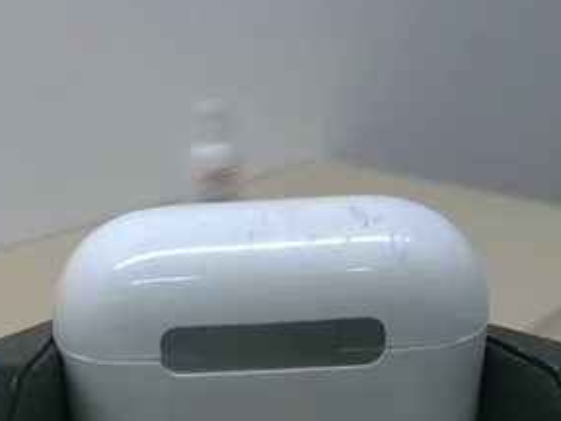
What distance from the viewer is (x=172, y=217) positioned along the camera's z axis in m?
0.088

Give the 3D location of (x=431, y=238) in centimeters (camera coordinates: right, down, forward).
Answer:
(1.6, 0.3, 8.6)

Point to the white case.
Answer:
[269,283]

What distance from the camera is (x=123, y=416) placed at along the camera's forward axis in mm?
83

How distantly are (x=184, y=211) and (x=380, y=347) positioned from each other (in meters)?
0.027

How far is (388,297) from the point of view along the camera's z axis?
8.4 centimetres

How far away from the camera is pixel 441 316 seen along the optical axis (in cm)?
8.5

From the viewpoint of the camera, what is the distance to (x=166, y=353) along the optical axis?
82 millimetres

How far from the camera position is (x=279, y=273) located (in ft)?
0.271

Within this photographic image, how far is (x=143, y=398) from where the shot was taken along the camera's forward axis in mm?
83

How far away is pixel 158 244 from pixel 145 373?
1.4cm

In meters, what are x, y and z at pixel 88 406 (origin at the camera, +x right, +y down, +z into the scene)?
(-0.022, 0.022, 0.084)

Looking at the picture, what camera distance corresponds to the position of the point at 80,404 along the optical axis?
85mm
